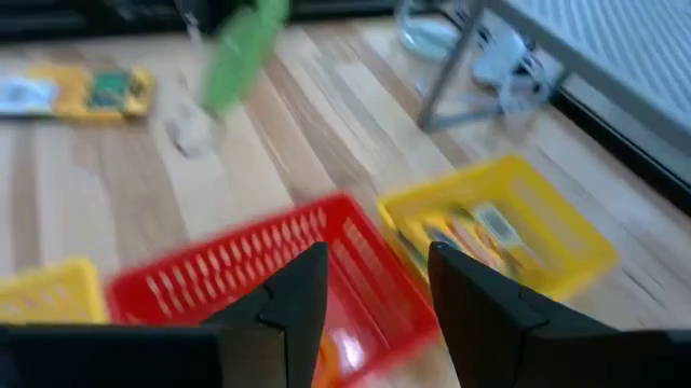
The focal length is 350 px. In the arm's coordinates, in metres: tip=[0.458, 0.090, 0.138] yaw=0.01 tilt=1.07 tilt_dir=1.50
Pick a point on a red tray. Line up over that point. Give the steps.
Red tray: at (174, 291)
Where the gripper would land: (327, 372)
Gap right in the image: about -0.098 m
Gap up in the image: about 0.035 m
Image right, in the arm's axes = (cos(yaw), sin(yaw)) = (cos(0.01), sin(0.01)) = (1.000, 0.010)
Image up, in the arm's axes = (-sin(yaw), cos(yaw)) = (-0.010, 1.000)
Move = gap right * image right + gap up * image up = -0.098 * (1.000, 0.010) + 0.035 * (-0.010, 1.000) = (-0.098, 0.034) m
Target = tip + move = (0.458, 0.090) + (-0.098, 0.034) = (0.360, 0.124) m
Length of the move = sqrt((-0.098)^2 + 0.034^2) = 0.104 m
Already lined up (within 0.02 m)? 0.104 >= 0.02, so no
